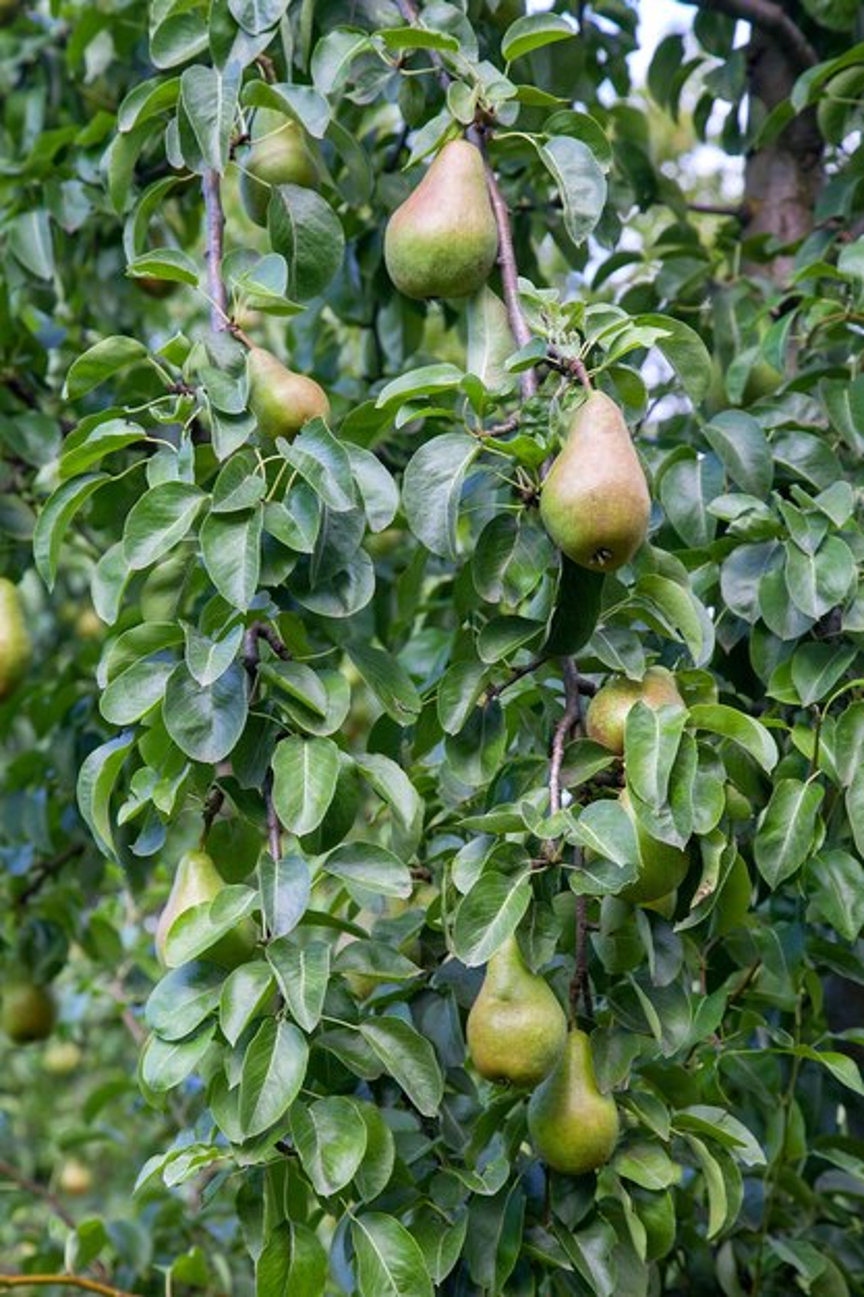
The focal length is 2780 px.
camera range to the pear at (597, 490) (feet): 4.9
deeper object, point (765, 175) vs the green leaf at (438, 490): point (765, 175)
d(the green leaf at (438, 490), the thin twig at (508, 270)) (feet): 0.6
the thin twig at (508, 270) depth (feet): 5.5
estimated 3D distance, the pear at (597, 490) to point (183, 1024) (feet): 1.2
lens-to-point (407, 347) distance (feet): 7.6
dist point (407, 347) to point (765, 175) (feet): 1.2
